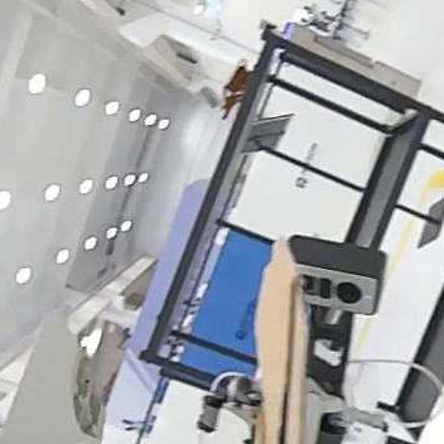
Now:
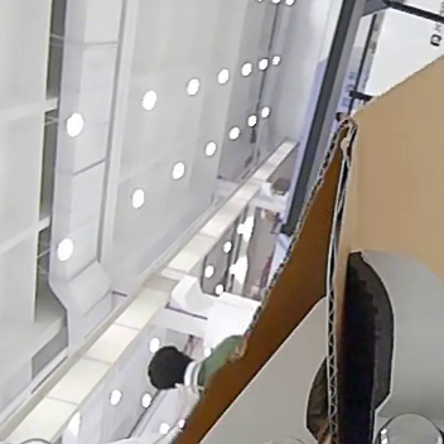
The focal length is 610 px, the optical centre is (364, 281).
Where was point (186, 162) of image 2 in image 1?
[33, 267]
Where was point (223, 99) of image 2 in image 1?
[83, 208]
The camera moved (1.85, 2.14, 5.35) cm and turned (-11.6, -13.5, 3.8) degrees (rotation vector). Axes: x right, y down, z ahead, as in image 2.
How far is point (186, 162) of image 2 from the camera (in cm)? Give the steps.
In image 1: (33, 267)
Lens distortion: small
With the camera's turn undone = (33, 267) rotated by (11.6, 13.5, -3.8) degrees = (192, 164)
Parallax in x = 192 - 186 = 6 px, too small to triangulate
Depth: about 609.6 cm
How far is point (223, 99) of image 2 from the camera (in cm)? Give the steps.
In image 1: (83, 208)
Lens distortion: small
With the camera's turn undone = (83, 208) rotated by (11.6, 13.5, -3.8) degrees = (227, 102)
Parallax in x = 227 - 223 = 4 px, too small to triangulate
Depth: about 611.0 cm
